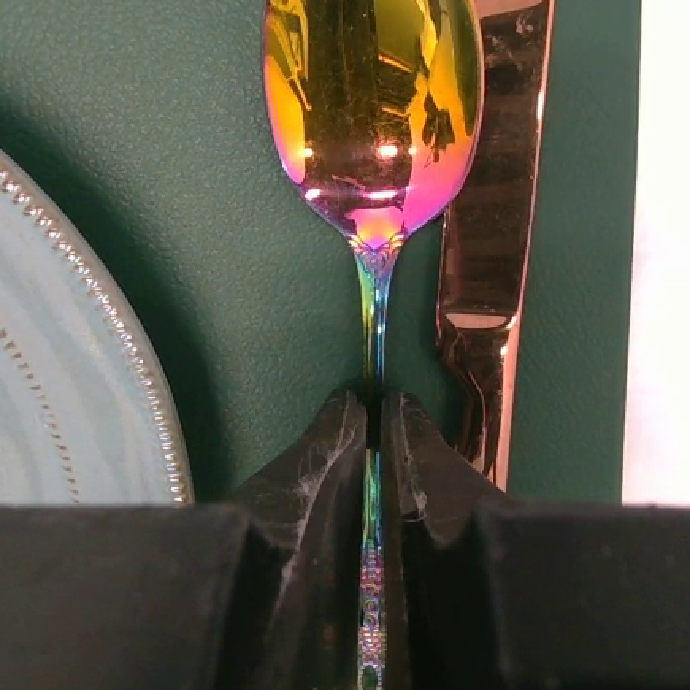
How far is it from the fingertips to the spoon at [373, 95]? Reply in plain English. roughly 2.8 in
